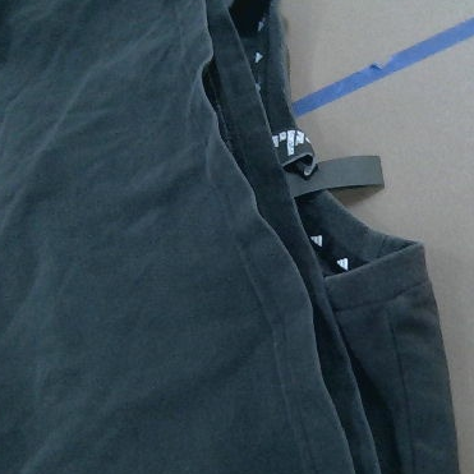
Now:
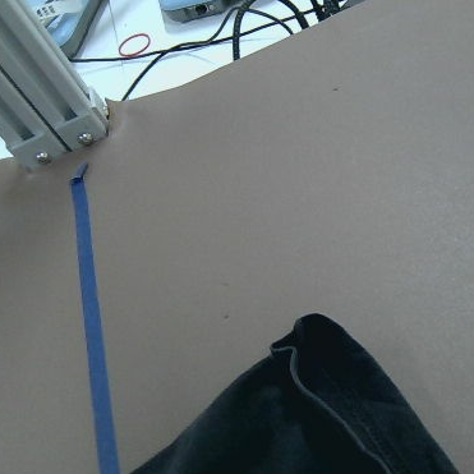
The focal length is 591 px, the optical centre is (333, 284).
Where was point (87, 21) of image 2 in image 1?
out of view
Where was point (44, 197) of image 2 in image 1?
out of view
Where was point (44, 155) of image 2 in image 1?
out of view
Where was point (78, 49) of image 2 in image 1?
out of view
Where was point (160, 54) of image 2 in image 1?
out of view
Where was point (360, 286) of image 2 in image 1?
out of view
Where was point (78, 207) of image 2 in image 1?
out of view
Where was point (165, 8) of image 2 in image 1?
out of view
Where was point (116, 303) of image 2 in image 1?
out of view
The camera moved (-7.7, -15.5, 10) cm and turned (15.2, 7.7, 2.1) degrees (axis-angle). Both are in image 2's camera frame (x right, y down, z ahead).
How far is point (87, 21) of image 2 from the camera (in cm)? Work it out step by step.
Match in image 1: out of view, so can't triangulate
Estimated depth ≈ 73.2 cm
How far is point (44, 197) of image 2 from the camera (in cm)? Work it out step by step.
Match in image 1: out of view, so can't triangulate
Estimated depth ≈ 40.5 cm
